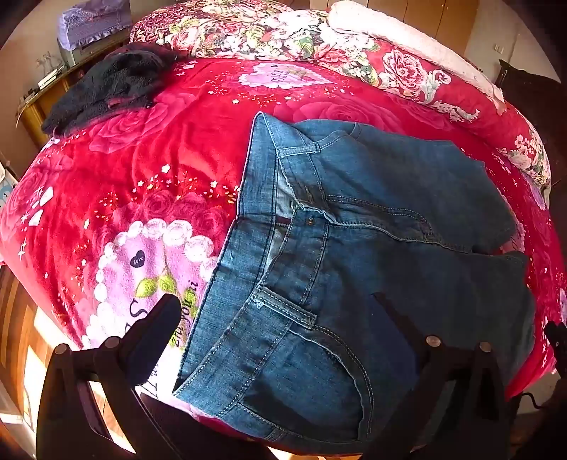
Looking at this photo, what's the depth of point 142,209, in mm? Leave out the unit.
222
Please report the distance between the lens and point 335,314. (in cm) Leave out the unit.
16.1
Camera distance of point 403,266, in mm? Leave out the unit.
190
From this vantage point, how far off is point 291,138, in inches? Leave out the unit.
10.6
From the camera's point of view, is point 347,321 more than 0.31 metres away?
No.
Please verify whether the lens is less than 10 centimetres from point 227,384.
No.
